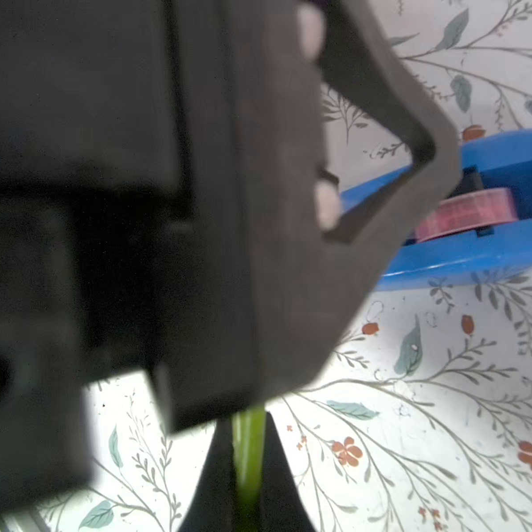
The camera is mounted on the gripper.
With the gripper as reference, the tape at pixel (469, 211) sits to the right.
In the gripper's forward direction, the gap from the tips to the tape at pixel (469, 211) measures 5.7 cm.
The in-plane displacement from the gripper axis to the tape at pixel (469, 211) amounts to 9.2 cm right and 5.0 cm up.
